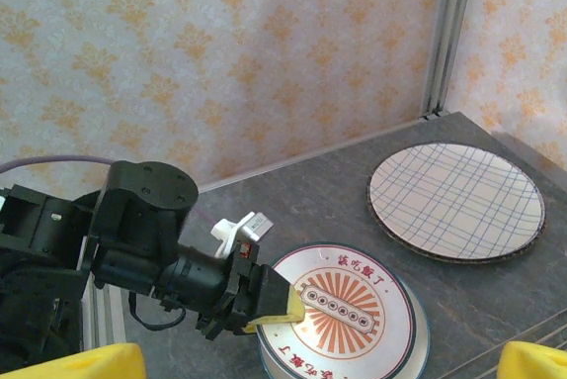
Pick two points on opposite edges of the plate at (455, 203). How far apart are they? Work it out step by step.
Physical size ≈ 25.9 cm
Edge pixels: (368, 191), (544, 214)
Apparent size = √((544 − 368)² + (214 − 191)²) = 177 px
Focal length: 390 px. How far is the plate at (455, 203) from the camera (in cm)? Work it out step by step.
Depth = focal length × physical size ÷ apparent size = 390 × 25.9 ÷ 177 = 57.1 cm
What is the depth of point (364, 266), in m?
0.46
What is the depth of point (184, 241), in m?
0.60
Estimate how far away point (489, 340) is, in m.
0.47
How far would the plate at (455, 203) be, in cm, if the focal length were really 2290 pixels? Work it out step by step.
Depth = focal length × physical size ÷ apparent size = 2290 × 25.9 ÷ 177 = 335.1 cm
